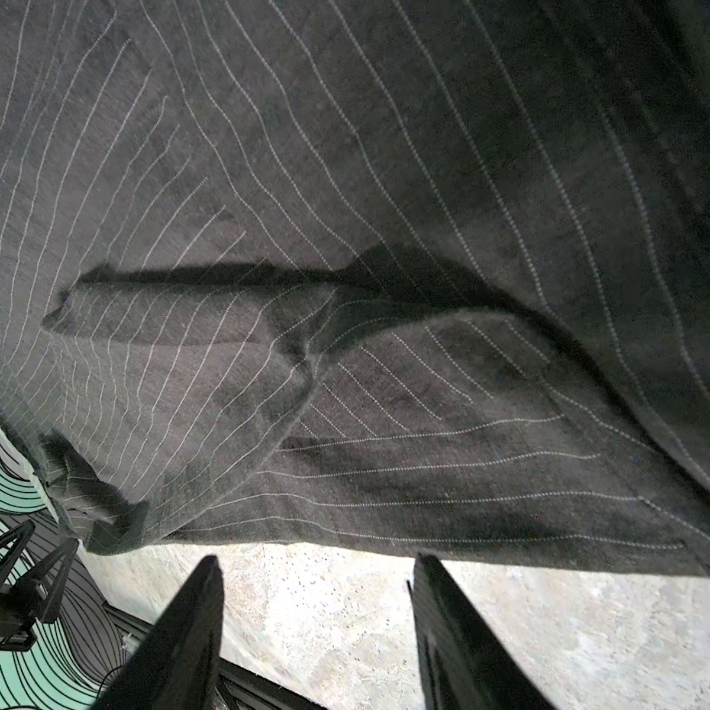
**You're looking through the wrist camera. How would you move to aim straight at the cloth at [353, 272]?**
Right by 1 centimeter, up by 5 centimeters

**In the direction the gripper is pointing, how far off is the cloth?**
Around 7 centimeters

